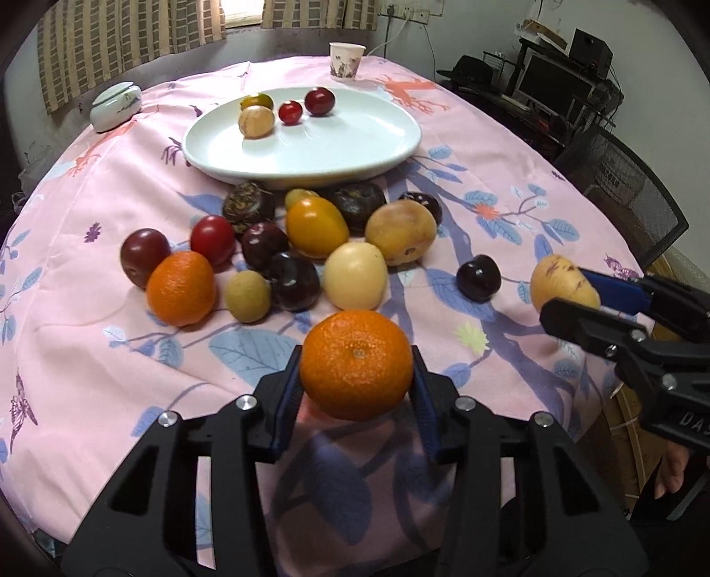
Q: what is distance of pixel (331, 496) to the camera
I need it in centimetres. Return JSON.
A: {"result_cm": 8.3}
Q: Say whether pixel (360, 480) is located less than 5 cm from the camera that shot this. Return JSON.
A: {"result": false}
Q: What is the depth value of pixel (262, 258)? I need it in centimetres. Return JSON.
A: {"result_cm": 15.4}
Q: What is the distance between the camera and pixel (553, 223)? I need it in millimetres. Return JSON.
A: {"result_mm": 233}
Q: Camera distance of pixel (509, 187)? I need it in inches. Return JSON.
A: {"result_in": 10.2}
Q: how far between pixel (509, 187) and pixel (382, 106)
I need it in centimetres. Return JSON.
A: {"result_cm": 18.9}
